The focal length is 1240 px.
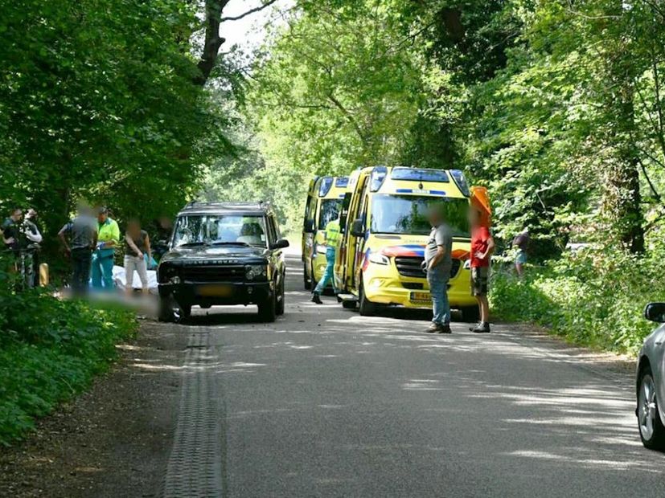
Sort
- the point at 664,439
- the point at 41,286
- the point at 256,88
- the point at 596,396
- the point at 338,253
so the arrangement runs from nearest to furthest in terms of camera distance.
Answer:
the point at 664,439 → the point at 596,396 → the point at 41,286 → the point at 338,253 → the point at 256,88

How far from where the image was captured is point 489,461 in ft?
28.6

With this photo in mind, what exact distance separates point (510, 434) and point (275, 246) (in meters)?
12.3

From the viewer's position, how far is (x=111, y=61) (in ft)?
55.3

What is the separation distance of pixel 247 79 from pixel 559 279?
65.4ft

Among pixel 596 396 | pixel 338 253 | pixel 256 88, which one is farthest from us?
pixel 256 88

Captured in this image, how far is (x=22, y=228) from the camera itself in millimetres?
18623

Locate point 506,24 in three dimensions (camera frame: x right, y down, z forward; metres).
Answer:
(4.55, -5.86, 32.22)

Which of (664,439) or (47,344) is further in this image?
(47,344)

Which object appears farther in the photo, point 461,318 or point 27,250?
point 461,318

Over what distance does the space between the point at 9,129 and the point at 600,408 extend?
25.8ft

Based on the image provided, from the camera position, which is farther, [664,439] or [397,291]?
[397,291]

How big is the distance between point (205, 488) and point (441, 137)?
31.5 metres

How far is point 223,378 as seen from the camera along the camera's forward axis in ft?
44.4

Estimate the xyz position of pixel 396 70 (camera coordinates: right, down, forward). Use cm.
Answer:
(197, -549, 3796)

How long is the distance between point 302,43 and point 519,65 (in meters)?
28.2

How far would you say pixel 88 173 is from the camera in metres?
15.9

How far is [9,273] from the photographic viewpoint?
13021 mm

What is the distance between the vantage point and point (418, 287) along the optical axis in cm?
2171

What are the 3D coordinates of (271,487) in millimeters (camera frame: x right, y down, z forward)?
(-387, 1511, 7842)

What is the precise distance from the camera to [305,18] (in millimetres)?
53290

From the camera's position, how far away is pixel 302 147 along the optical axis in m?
66.2

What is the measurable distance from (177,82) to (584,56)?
8.59 metres
